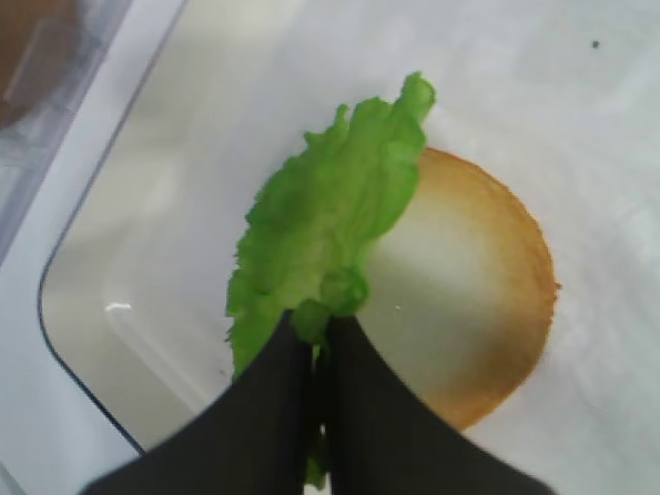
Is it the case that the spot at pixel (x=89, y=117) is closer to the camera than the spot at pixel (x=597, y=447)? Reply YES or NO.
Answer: NO
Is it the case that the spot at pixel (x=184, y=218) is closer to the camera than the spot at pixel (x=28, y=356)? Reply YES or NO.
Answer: YES
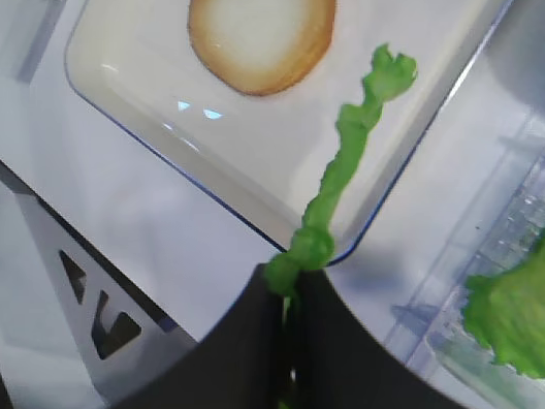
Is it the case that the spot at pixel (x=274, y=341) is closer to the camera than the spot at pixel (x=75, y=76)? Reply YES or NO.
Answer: YES
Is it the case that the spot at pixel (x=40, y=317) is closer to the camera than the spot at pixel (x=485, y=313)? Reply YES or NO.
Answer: NO
